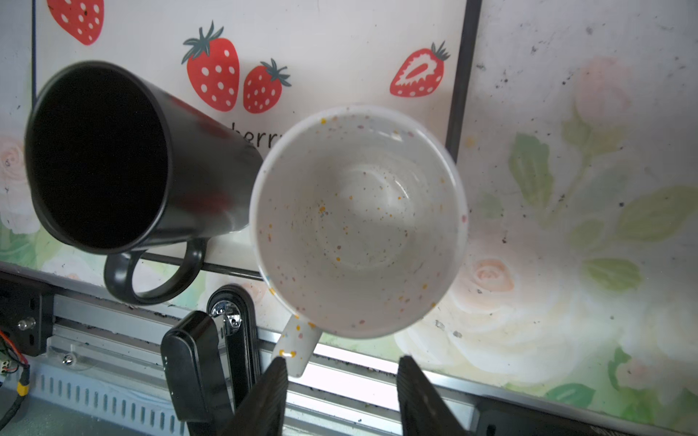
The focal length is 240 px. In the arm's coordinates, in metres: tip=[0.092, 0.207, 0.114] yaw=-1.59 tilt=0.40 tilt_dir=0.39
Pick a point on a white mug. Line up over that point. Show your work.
White mug: at (355, 222)
Where the gripper would land: (360, 282)
Error right in the image: about -0.004 m
Error up in the image: about 0.046 m
Image right, in the arm's axes = (cos(yaw), sin(yaw)) = (cos(-1.59), sin(-1.59)) = (-0.019, -1.000)
Image up, in the arm's axes = (-sin(yaw), cos(yaw)) = (1.000, -0.019)
Move = error right * image right + error up * image up = -0.004 * (-0.019, -1.000) + 0.046 * (1.000, -0.019) = (0.046, 0.003) m
New position = tip + move = (0.092, 0.207) + (0.046, 0.003) = (0.138, 0.210) m
Distance to move = sqrt(0.046^2 + 0.003^2) = 0.046 m
Lined up before the move (within 0.02 m)? 0.046 >= 0.02, so no
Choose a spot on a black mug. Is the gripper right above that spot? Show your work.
Black mug: at (99, 158)
Where the gripper would land: (360, 282)
Error right in the image: about -0.145 m
Error up in the image: about 0.085 m
Image right, in the arm's axes = (cos(yaw), sin(yaw)) = (cos(-1.59), sin(-1.59)) = (-0.019, -1.000)
Image up, in the arm's axes = (-sin(yaw), cos(yaw)) = (1.000, -0.019)
Move = error right * image right + error up * image up = -0.145 * (-0.019, -1.000) + 0.085 * (1.000, -0.019) = (0.088, 0.143) m
New position = tip + move = (0.092, 0.207) + (0.088, 0.143) = (0.180, 0.350) m
Distance to move = sqrt(0.088^2 + 0.143^2) = 0.168 m
Lined up (within 0.02 m)? 0.168 >= 0.02, so no
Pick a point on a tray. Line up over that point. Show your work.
Tray: at (340, 46)
Where the gripper would land: (360, 282)
Error right in the image: about -0.015 m
Error up in the image: about 0.171 m
Image right, in the arm's axes = (cos(yaw), sin(yaw)) = (cos(-1.59), sin(-1.59)) = (-0.019, -1.000)
Image up, in the arm's axes = (-sin(yaw), cos(yaw)) = (1.000, -0.019)
Move = error right * image right + error up * image up = -0.015 * (-0.019, -1.000) + 0.171 * (1.000, -0.019) = (0.171, 0.012) m
New position = tip + move = (0.092, 0.207) + (0.171, 0.012) = (0.263, 0.219) m
Distance to move = sqrt(0.171^2 + 0.012^2) = 0.171 m
Lined up before the move (within 0.02 m)? 0.171 >= 0.02, so no
